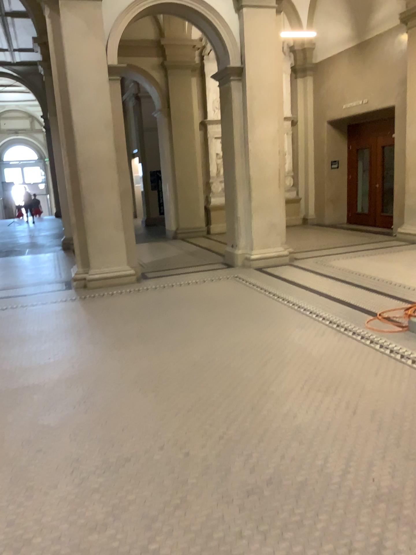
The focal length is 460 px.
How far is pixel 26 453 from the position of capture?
268cm

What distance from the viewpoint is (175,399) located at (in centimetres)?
326

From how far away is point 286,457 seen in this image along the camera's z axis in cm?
251

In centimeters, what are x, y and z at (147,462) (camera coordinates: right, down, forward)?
(-33, 105, 254)

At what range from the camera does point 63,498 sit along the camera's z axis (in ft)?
7.46

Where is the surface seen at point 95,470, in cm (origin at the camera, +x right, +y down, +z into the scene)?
(-60, 107, 248)

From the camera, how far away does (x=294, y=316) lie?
16.1 feet

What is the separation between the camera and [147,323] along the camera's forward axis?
16.4 feet

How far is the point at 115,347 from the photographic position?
4.33m

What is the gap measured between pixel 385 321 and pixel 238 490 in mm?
2855

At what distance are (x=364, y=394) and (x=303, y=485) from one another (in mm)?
1091

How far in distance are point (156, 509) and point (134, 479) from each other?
27 cm

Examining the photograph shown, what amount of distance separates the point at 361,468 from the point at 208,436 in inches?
34.7

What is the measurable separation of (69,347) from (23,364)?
1.54 feet

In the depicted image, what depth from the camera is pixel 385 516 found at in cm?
206

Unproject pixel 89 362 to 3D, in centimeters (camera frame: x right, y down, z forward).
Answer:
(-102, 78, 399)

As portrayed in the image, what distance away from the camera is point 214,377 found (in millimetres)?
3576
